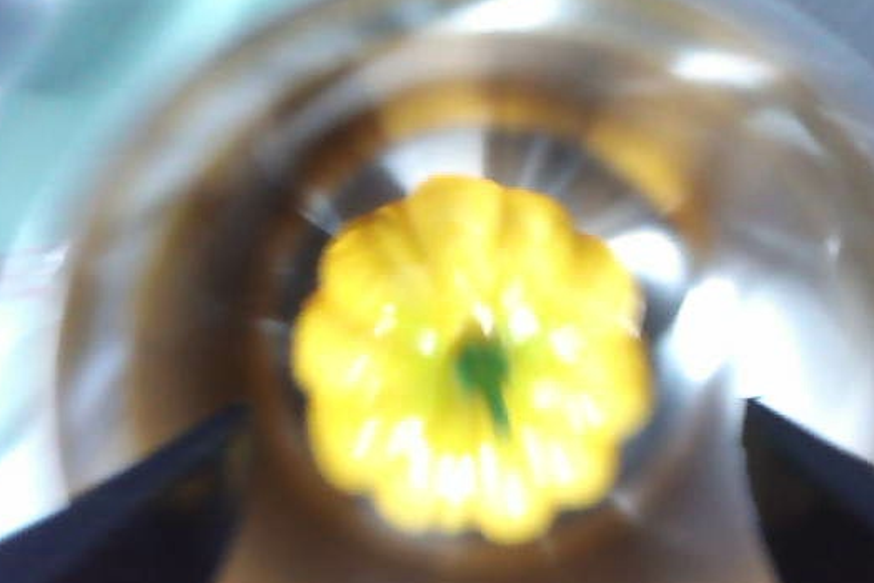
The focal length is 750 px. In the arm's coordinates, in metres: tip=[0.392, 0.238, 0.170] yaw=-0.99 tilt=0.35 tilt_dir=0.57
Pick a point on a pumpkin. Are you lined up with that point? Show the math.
Pumpkin: at (473, 378)
Spot straight below the gripper: (497, 386)
Error right in the image ≈ -0.005 m
Error up in the image ≈ 0.001 m
Image right, in the arm's axes = (cos(yaw), sin(yaw)) = (cos(-0.99), sin(-0.99)) = (0.549, -0.836)
Image up, in the arm's axes = (-sin(yaw), cos(yaw)) = (0.836, 0.549)
Move = error right × image right + error up × image up = -0.005 × (0.549, -0.836) + 0.001 × (0.836, 0.549) = (-0.002, 0.005) m
Goal = tip + move = (0.392, 0.238) + (-0.002, 0.005) = (0.390, 0.243) m
Length of the move = √((-0.002)² + 0.005²) = 0.005 m
Lined up (within 0.02 m)? 0.005 < 0.02, so yes
